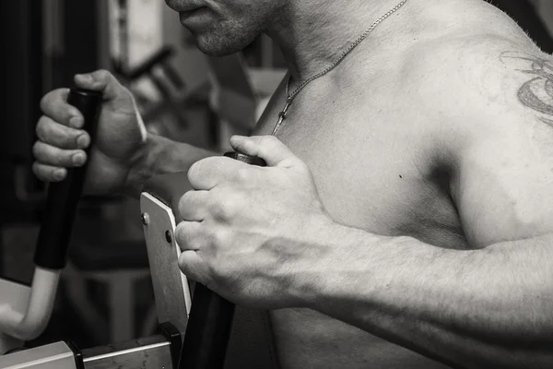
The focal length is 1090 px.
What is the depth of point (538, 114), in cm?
69.9
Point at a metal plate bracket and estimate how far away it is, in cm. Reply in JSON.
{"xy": [164, 262], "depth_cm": 82.5}
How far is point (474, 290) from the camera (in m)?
0.659
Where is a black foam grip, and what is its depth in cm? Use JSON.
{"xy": [65, 192], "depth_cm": 88.8}
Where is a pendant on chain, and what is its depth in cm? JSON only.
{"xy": [282, 116], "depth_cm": 90.3}
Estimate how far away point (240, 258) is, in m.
0.692
